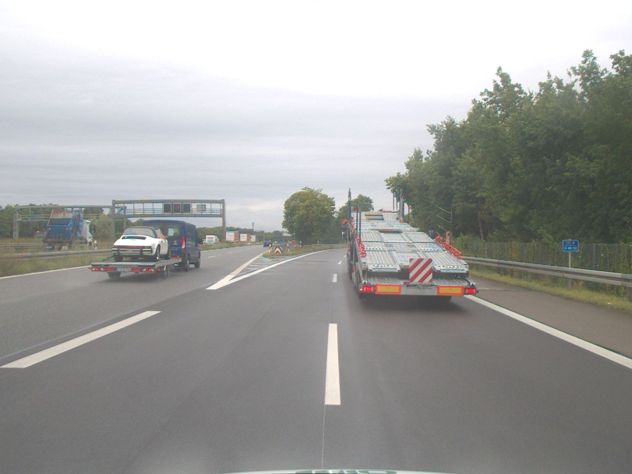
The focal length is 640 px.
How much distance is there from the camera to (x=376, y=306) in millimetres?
13613

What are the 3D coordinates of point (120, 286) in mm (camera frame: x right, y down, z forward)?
(-6282, 1509, 20479)

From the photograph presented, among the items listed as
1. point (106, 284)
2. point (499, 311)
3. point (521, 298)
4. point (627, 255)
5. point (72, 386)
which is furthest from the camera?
point (106, 284)

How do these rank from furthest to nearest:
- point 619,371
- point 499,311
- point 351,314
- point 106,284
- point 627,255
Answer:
1. point 106,284
2. point 627,255
3. point 499,311
4. point 351,314
5. point 619,371

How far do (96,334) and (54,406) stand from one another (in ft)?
14.9

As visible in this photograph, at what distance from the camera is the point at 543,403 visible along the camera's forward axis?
6.20 meters

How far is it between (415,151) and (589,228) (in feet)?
165

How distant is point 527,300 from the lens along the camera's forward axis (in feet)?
57.1

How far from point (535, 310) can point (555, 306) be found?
139 cm

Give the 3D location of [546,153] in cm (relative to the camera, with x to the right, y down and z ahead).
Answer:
(1086, -374, 3008)

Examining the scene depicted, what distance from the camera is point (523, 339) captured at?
408 inches

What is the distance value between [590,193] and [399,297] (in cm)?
1734

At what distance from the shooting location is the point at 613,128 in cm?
2186

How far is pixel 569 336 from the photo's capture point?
10853 mm

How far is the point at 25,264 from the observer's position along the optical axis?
26741 mm

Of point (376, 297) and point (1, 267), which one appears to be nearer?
point (376, 297)

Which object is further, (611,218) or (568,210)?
(568,210)

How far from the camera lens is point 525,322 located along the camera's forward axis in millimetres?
12636

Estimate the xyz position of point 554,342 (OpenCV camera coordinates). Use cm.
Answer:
(382, 161, 1024)

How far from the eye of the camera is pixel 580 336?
10797mm

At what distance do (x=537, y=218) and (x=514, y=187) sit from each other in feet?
7.70

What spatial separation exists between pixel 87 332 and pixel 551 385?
7.33 meters

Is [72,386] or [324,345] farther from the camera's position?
[324,345]
